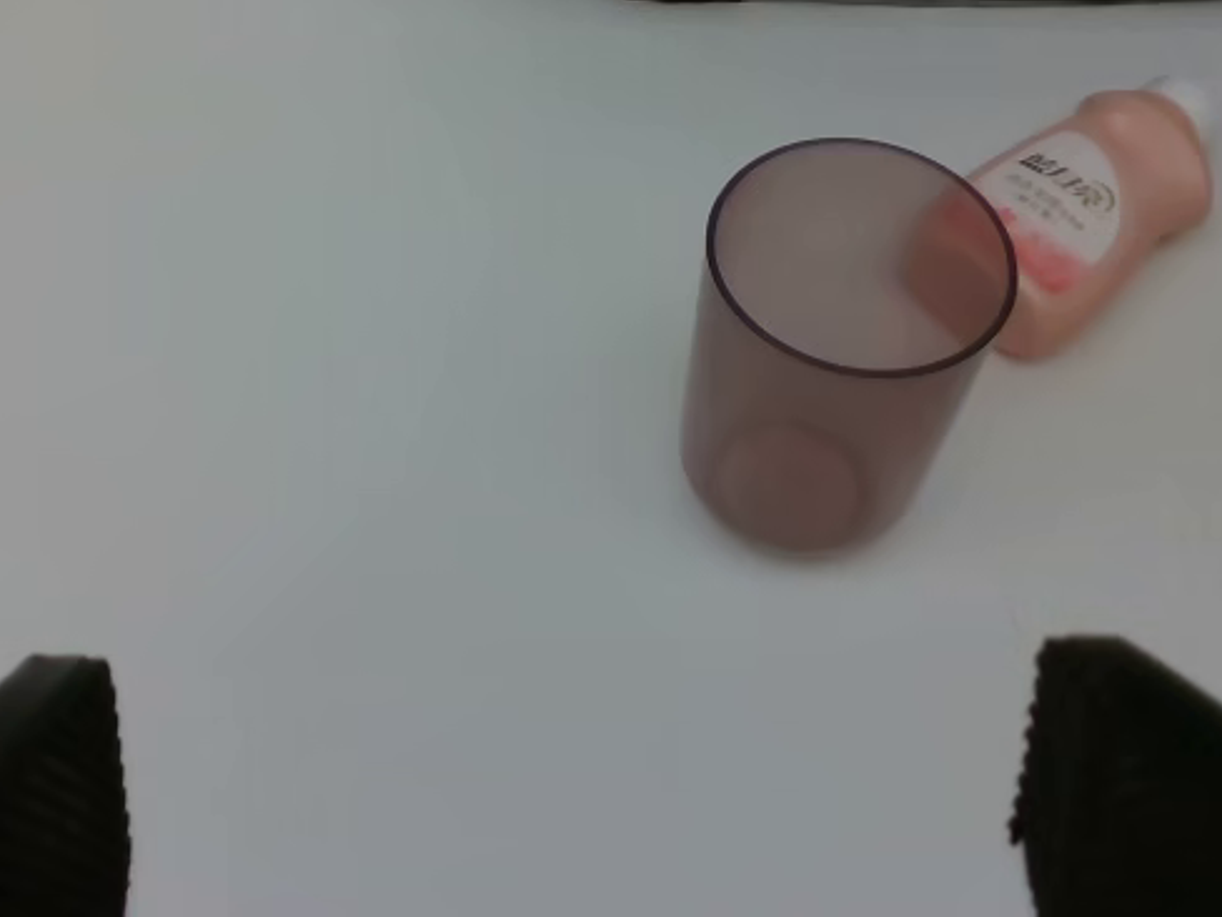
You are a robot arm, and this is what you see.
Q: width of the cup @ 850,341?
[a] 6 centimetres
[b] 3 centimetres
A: a
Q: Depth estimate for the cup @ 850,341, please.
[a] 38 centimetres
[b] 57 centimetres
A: a
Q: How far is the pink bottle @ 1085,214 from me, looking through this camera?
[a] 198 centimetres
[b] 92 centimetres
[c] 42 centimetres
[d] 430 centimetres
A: c
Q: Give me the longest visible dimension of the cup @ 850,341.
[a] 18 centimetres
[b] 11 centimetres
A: b
